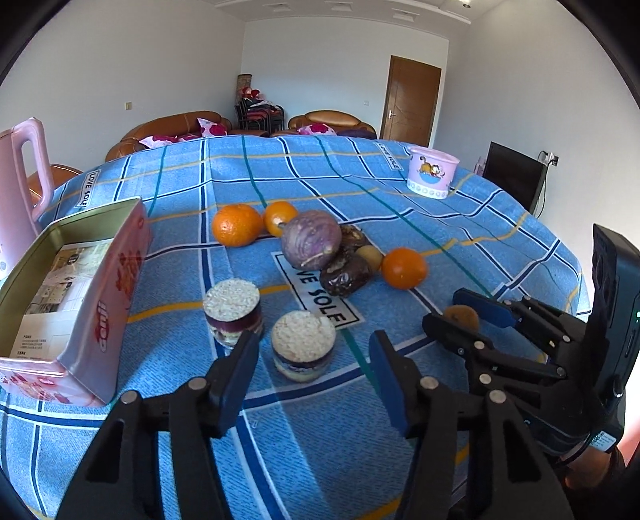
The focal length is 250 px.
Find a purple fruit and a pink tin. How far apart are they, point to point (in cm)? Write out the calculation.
Purple fruit: at (312, 235), depth ~ 17.3 cm
Pink tin: at (432, 169), depth ~ 36.8 cm
Offset across the image ~ 26.4 cm
Depth offset = 36.8 - 17.3 = 19.5 cm
Distance = sqrt(offset across the image**2 + depth offset**2) = sqrt(26.4**2 + 19.5**2) = 32.8 cm
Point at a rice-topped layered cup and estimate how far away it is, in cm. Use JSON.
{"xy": [232, 304], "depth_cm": 12.9}
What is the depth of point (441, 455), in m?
0.043
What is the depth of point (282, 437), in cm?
9.8
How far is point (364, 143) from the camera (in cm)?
48.7
